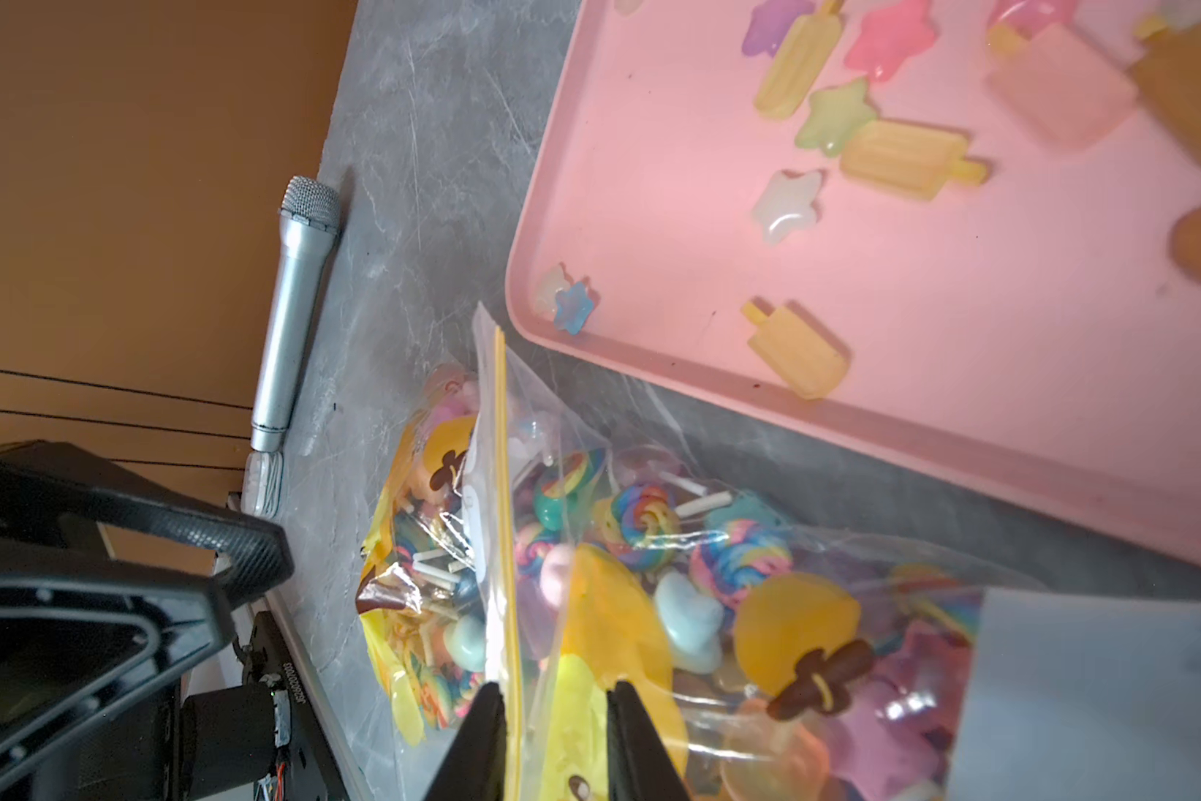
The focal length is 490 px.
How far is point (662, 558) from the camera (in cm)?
13.9
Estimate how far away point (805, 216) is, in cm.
15.1
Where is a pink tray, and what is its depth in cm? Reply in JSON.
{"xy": [1055, 376], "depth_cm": 10.8}
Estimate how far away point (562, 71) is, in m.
0.25
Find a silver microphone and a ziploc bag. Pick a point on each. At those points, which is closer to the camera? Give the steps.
Silver microphone: pixel (309, 214), depth ≈ 41.2 cm
Ziploc bag: pixel (786, 638), depth ≈ 10.9 cm
Comparison: 10.9 < 41.2
Answer: ziploc bag
